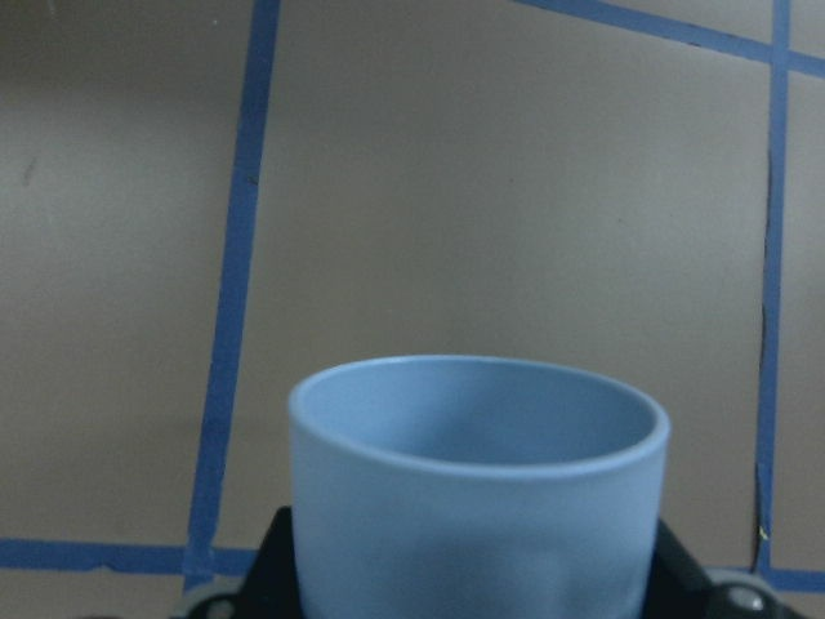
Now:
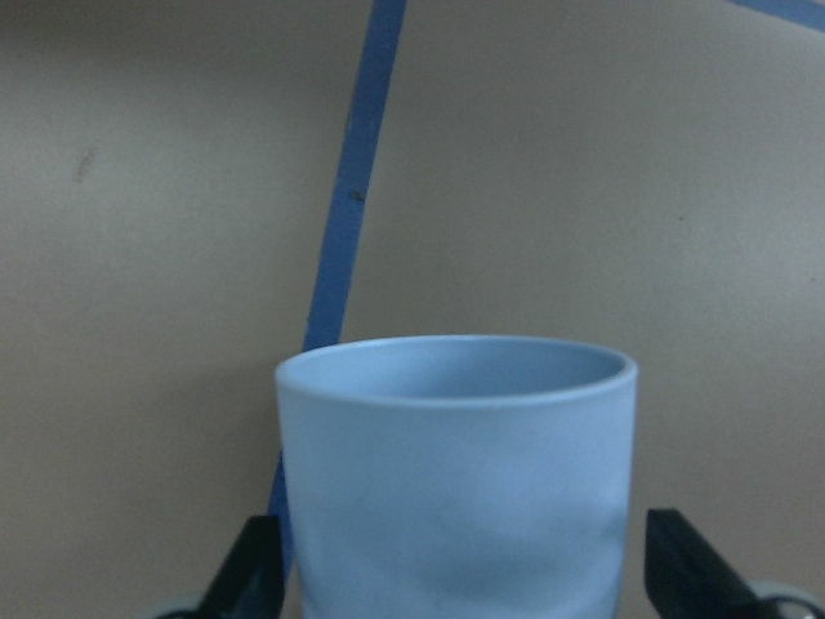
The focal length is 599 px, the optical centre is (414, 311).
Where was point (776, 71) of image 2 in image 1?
[582, 59]
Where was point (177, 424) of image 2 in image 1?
[122, 368]
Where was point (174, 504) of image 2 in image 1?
[125, 430]
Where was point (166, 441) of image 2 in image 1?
[115, 382]
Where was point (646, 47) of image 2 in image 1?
[475, 47]
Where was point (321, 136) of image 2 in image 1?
[218, 134]
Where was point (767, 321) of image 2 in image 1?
[588, 255]
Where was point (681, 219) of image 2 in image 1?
[513, 180]
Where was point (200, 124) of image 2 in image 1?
[120, 132]
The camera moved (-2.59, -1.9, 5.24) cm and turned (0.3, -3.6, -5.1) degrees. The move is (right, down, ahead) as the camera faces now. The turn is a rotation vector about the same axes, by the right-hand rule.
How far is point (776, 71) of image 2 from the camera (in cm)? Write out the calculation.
In image 1: (582, 59)
Lens distortion: small
Without the rotation = (582, 59) rotated by (-0.3, 3.6, 5.1) degrees = (645, 75)
Parallax in x = 645 − 776 = -131 px
Pixels from centre = 645 − 414 = 231 px
Depth = (focal length × move right − pixels from centre × move ahead) / parallax = (599 × (-2.59) − 231 × 5.24) / (-131) = (-1551.41 − 1210.44) / (-131) = -2761.85 / (-131) = 21.1 cm
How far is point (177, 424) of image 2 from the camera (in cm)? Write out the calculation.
In image 1: (122, 368)
Lens distortion: small
Without the rotation = (122, 368) rotated by (-0.3, 3.6, 5.1) degrees = (163, 346)
Parallax in y = 346 − 424 = -78 px
Pixels from centre = 346 − 311 = 35 px
Depth = (focal length × move down − pixels from centre × move ahead) / parallax = (599 × (-1.9) − 35 × 5.24) / (-78) = (-1138.1 − 183.4) / (-78) = -1321.5 / (-78) = 16.9 cm
